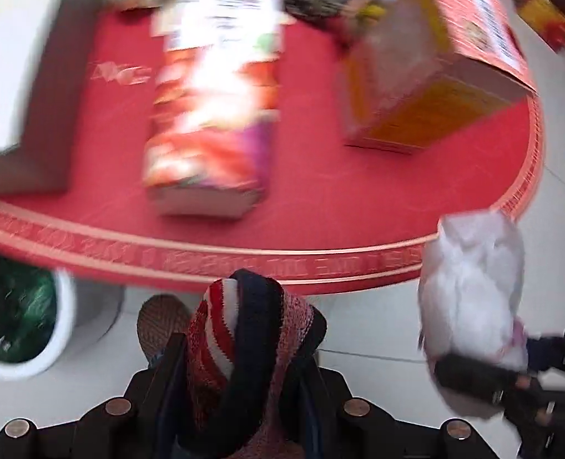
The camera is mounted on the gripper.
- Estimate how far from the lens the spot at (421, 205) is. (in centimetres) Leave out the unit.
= 30.0
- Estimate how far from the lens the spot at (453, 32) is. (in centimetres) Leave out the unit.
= 14.4
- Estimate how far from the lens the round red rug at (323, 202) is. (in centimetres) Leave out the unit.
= 27.3
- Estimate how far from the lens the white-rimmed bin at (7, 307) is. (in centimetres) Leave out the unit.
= 39.5
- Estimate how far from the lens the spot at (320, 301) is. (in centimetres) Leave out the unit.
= 70.3
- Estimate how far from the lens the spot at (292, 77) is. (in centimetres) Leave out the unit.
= 28.0
